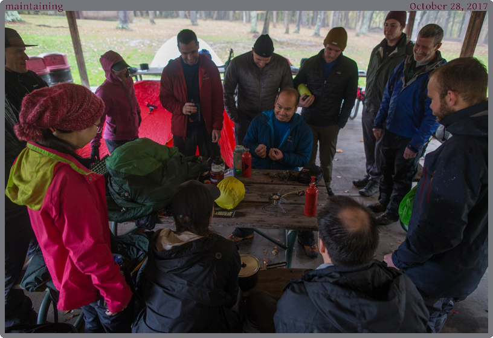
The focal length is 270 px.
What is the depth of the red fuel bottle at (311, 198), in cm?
198.0
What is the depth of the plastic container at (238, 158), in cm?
250.6
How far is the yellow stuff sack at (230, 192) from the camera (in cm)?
204.7
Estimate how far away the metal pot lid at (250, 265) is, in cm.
185.6
